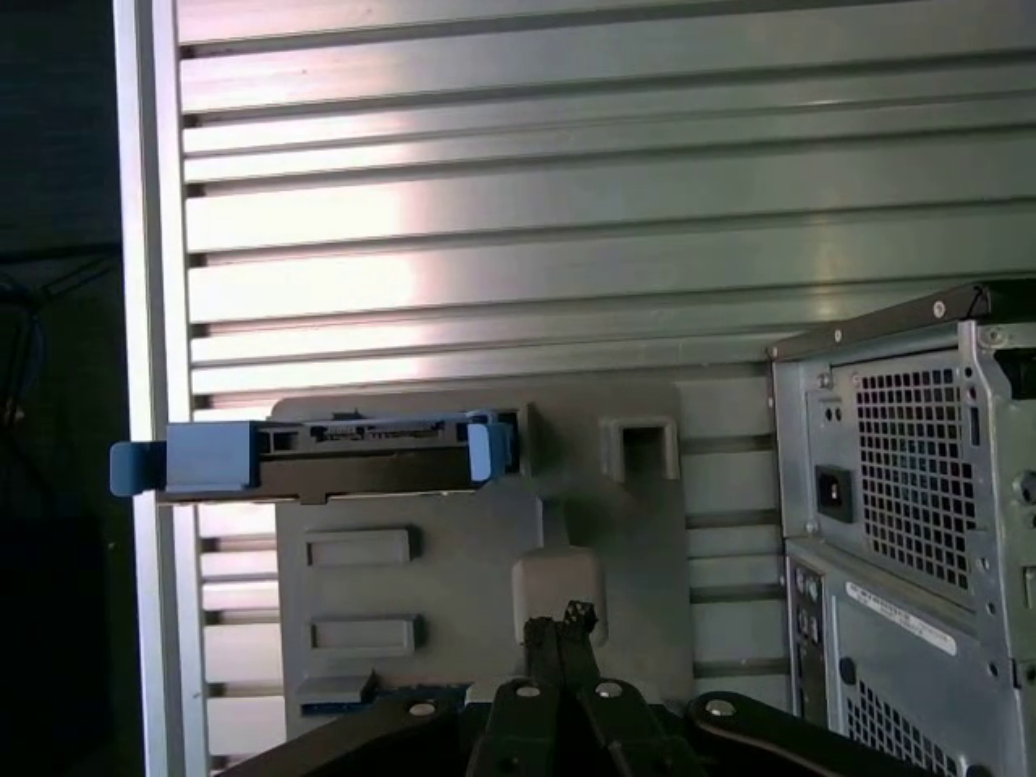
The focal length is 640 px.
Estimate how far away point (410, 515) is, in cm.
34.1
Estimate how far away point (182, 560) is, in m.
0.352
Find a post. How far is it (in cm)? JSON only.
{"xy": [543, 580], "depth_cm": 20.0}
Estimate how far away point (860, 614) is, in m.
0.252
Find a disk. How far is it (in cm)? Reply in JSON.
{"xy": [348, 462], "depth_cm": 19.4}
